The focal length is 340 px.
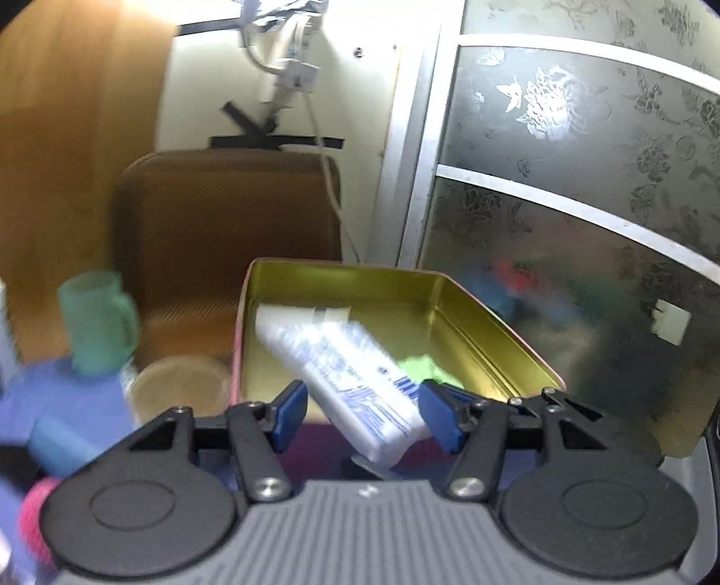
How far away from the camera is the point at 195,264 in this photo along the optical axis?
405mm

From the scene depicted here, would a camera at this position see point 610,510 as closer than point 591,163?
Yes

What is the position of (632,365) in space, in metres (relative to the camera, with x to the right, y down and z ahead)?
(0.399, 0.094, 0.378)

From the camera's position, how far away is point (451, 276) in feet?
1.990

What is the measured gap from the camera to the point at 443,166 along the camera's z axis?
0.573 meters

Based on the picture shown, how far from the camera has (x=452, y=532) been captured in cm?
4.6

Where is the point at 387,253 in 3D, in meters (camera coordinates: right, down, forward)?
(0.040, -0.100, 0.673)

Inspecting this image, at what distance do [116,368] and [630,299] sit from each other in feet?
2.185

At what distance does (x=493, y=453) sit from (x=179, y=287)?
0.437 meters

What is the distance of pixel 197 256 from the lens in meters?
0.403

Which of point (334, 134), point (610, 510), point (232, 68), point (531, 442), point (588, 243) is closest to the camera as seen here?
point (610, 510)

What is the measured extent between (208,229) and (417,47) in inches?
19.98

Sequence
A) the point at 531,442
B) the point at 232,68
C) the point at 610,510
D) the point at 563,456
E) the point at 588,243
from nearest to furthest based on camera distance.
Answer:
1. the point at 610,510
2. the point at 563,456
3. the point at 531,442
4. the point at 232,68
5. the point at 588,243

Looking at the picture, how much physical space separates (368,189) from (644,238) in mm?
492

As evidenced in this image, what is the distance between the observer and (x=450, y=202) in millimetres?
578

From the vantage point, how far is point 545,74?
386mm

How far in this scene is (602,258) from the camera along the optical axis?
0.395 meters

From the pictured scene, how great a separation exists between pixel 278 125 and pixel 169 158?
17.2cm

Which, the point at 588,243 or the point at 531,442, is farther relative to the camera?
the point at 588,243

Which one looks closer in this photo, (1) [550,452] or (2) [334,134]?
(1) [550,452]

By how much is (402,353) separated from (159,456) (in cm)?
38.2

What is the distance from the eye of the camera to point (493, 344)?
15.58 inches

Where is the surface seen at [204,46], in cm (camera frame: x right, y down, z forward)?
(-21.7, -33.9, 30.0)
